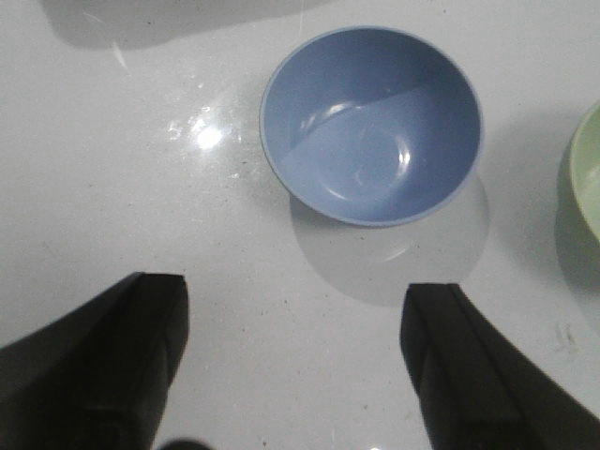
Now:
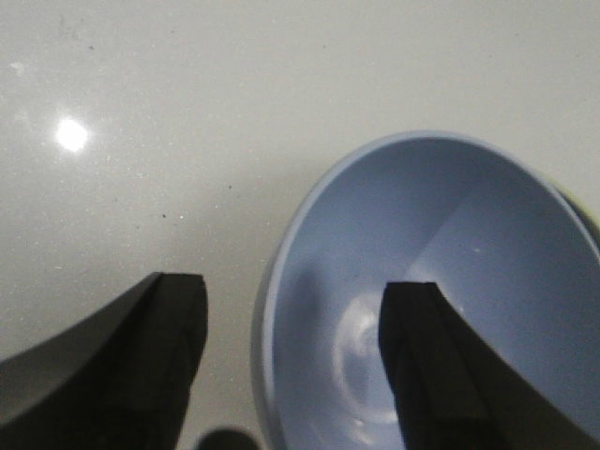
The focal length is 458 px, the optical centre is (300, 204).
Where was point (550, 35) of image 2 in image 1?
out of view
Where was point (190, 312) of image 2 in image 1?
on the gripper
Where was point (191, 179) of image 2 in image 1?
[494, 95]
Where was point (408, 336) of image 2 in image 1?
on the gripper
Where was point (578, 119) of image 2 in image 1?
out of view
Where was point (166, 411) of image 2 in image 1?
on the gripper
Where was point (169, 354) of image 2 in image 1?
on the gripper
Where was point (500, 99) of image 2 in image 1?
out of view
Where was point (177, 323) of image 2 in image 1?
on the gripper
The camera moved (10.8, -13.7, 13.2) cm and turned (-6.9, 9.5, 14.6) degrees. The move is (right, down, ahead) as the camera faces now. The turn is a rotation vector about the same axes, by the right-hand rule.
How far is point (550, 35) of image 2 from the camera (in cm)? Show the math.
In image 1: out of view, so can't triangulate
Estimated depth ≈ 24.7 cm
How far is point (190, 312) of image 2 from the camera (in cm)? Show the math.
In image 1: it moves with the camera, so can't triangulate
Estimated depth ≈ 10.0 cm
